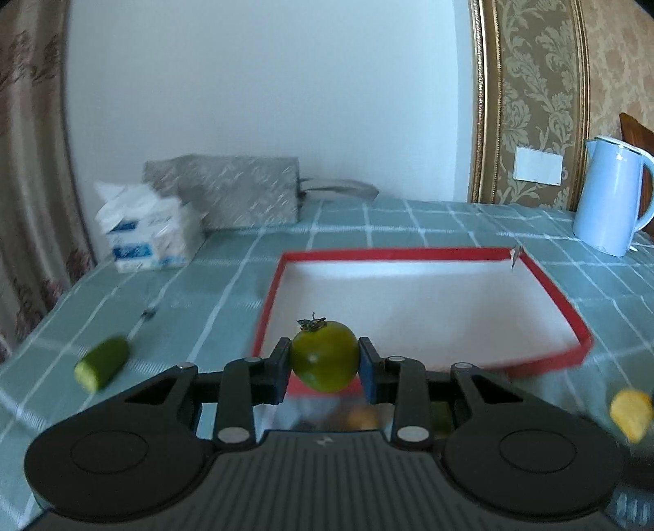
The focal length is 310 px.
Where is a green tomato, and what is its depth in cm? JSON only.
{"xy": [325, 347], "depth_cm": 13.3}
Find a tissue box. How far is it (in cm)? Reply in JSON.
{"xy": [166, 238], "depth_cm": 40.0}
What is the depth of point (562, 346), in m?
0.244
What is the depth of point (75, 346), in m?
0.268
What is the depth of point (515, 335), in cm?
27.1
